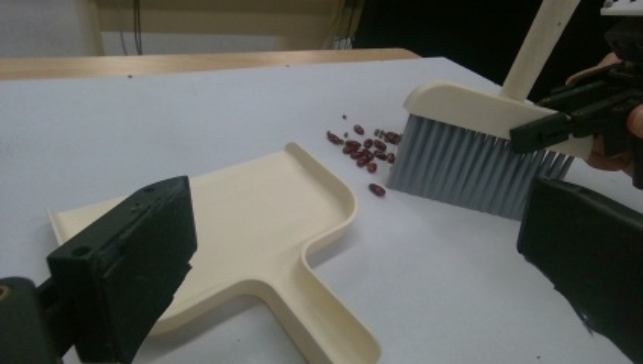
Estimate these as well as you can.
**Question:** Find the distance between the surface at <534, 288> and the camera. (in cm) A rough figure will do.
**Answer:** 23 centimetres

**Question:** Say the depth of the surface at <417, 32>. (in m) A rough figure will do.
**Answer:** 1.26 metres

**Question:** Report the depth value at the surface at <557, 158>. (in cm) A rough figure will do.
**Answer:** 28 centimetres

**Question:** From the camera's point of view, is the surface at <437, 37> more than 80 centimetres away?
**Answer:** yes

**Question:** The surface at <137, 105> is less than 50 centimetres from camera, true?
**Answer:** yes

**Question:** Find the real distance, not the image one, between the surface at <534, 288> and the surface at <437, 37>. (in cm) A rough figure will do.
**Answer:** 116 centimetres

